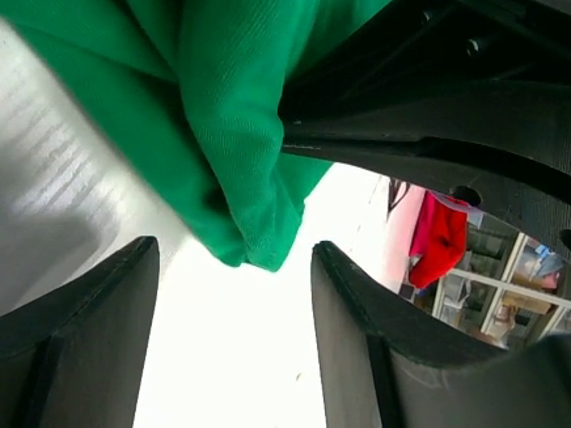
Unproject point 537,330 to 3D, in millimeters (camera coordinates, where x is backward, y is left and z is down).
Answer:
(-3551, -1679, 776)

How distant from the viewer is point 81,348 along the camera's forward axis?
0.08 meters

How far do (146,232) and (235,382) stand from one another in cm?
14.7

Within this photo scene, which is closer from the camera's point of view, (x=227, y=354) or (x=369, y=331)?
(x=369, y=331)

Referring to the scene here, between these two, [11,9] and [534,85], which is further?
[534,85]

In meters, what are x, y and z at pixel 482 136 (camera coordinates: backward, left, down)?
(-0.141, -0.053, -0.021)

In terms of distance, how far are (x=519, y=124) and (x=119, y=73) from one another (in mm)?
100

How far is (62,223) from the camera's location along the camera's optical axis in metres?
0.12

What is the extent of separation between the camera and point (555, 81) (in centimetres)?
13.2

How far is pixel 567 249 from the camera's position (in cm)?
14.5

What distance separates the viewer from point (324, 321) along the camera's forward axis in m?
0.12

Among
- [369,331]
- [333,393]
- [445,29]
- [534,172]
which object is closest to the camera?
[369,331]

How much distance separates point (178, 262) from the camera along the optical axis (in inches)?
7.35

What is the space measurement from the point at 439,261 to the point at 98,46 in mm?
899

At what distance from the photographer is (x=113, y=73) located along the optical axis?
12.1cm

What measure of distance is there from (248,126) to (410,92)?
2.00 inches

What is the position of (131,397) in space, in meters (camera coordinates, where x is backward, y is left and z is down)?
(-0.118, 0.036, 0.043)

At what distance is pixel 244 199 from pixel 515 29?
9.0 cm

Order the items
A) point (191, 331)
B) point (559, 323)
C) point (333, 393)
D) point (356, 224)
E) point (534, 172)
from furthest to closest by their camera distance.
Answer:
1. point (559, 323)
2. point (356, 224)
3. point (191, 331)
4. point (534, 172)
5. point (333, 393)

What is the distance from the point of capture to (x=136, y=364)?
0.404ft

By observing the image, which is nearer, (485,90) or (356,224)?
(485,90)

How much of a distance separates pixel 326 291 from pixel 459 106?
0.207 ft

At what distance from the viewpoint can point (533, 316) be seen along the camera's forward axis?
3.53m
